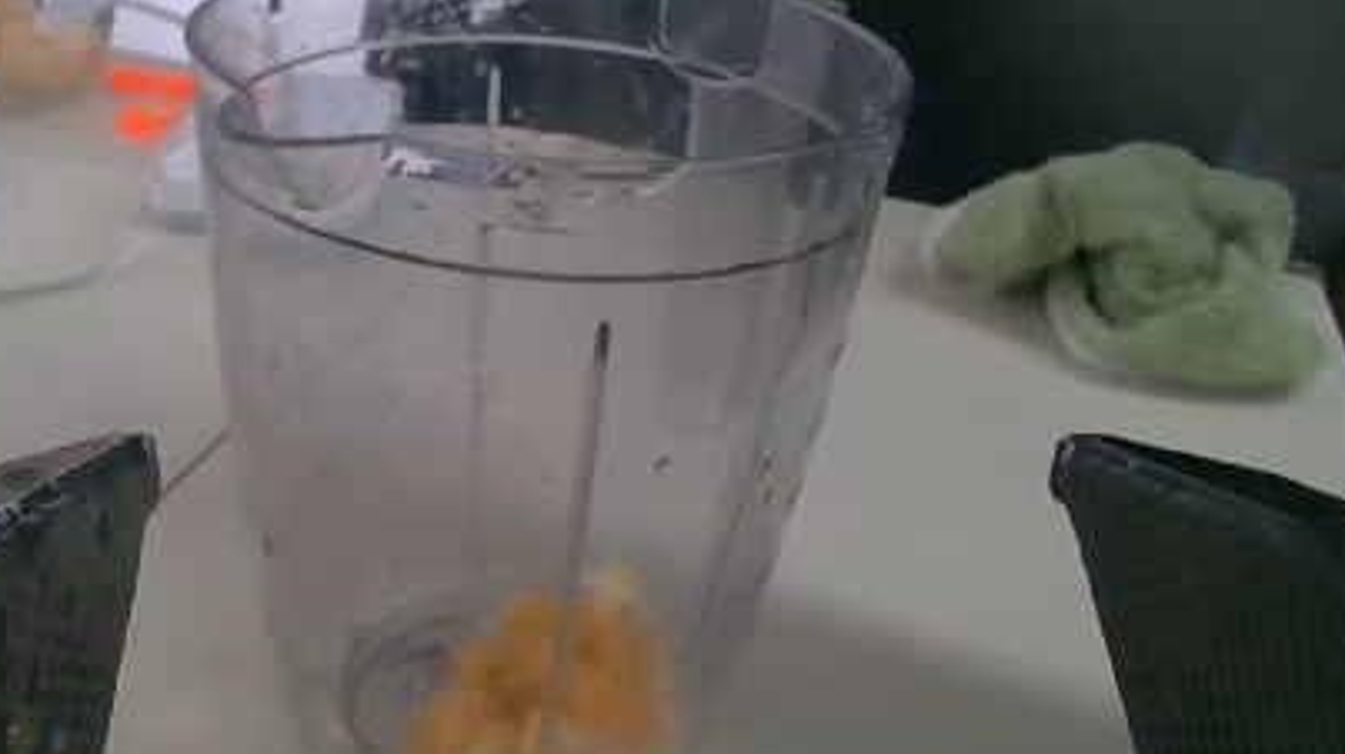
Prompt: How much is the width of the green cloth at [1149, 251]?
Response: Close to 133 mm.

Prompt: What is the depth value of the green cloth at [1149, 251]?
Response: The camera is 517 mm from the green cloth at [1149, 251].

